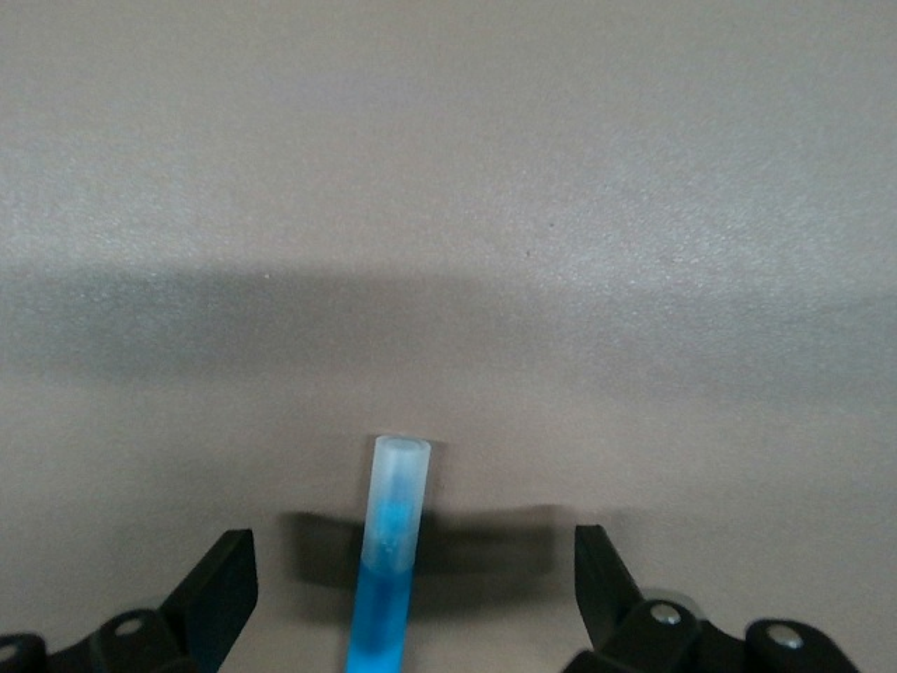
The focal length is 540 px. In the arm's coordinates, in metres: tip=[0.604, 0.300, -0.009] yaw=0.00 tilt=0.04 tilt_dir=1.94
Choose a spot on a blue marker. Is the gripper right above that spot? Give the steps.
Blue marker: at (400, 456)
Where the gripper would land: (416, 536)
Error right in the picture ≈ -0.003 m
Error up in the picture ≈ 0.029 m
Picture right, in the arm's axes = (cos(yaw), sin(yaw)) = (cos(0.00), sin(0.00)) = (1.000, 0.000)
Picture up, in the arm's axes = (-sin(yaw), cos(yaw)) = (0.000, 1.000)
Move = error right × picture right + error up × picture up = -0.003 × (1.000, 0.000) + 0.029 × (0.000, 1.000) = (-0.003, 0.029) m
Target = tip + move = (0.604, 0.300) + (-0.003, 0.029) = (0.601, 0.329) m
Distance to move = √((-0.003)² + 0.029²) = 0.029 m
Lined up (within 0.02 m)? 0.029 ≥ 0.02, so no
